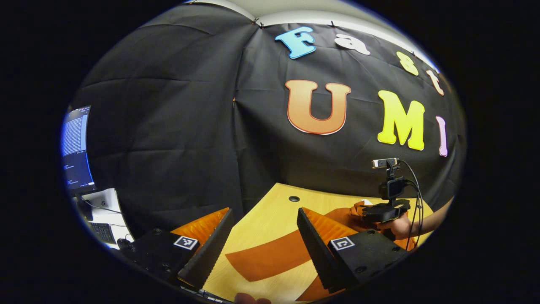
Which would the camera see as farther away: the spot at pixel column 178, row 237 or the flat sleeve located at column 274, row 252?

The flat sleeve located at column 274, row 252

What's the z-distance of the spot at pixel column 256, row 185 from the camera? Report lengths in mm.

803 mm

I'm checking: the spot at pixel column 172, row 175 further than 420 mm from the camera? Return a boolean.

True

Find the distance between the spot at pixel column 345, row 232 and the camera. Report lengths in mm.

82 mm

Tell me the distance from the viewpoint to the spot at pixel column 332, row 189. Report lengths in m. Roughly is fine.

0.66 m

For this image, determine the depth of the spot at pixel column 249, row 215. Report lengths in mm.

458 mm

